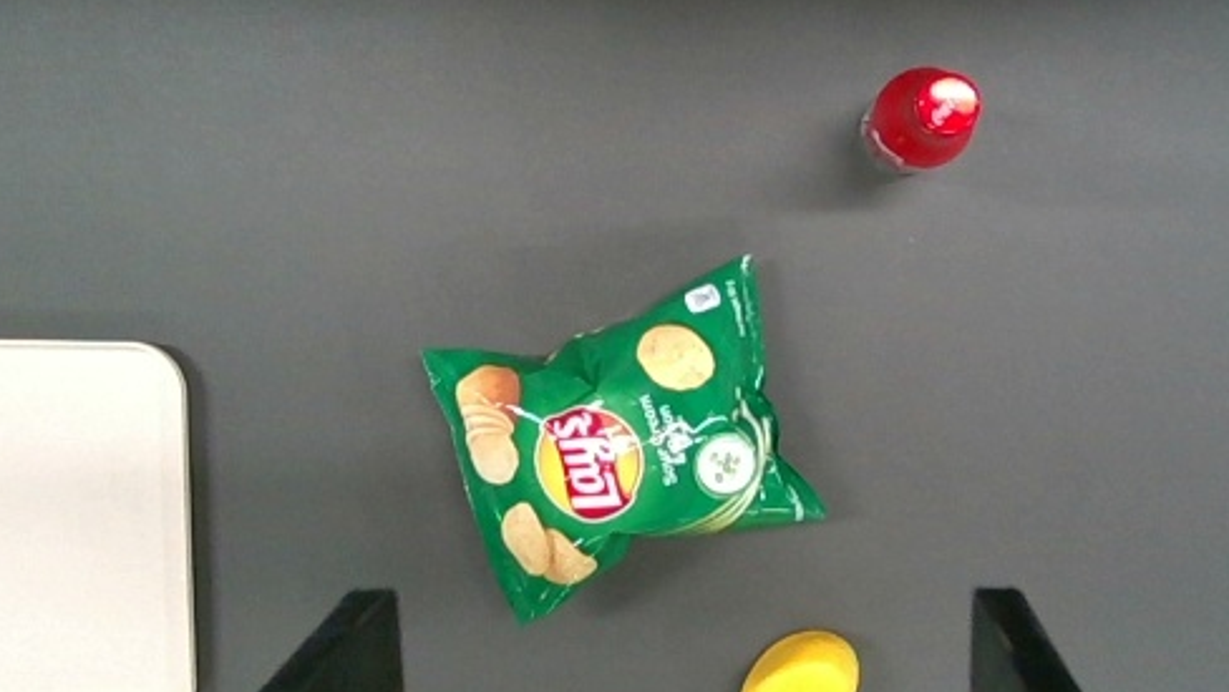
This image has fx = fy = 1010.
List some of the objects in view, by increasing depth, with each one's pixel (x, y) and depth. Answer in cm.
- red bottle: [923, 119]; 47.2 cm
- green chip bag: [661, 421]; 53.0 cm

